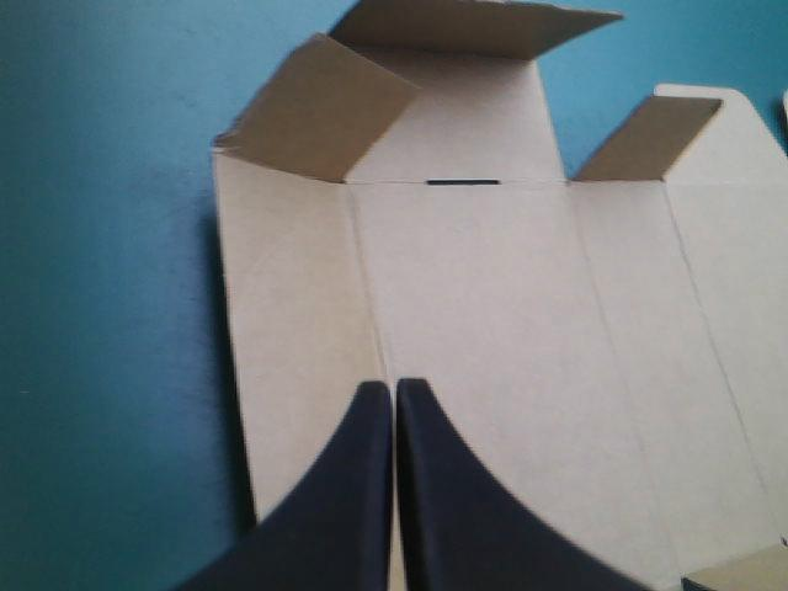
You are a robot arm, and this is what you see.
Can you confirm the box @ (592, 320) lies to the right of the end effector?
Answer: yes
Along the gripper's pointing direction, would the box @ (592, 320) lie beyond a 100 mm advance?
Answer: yes
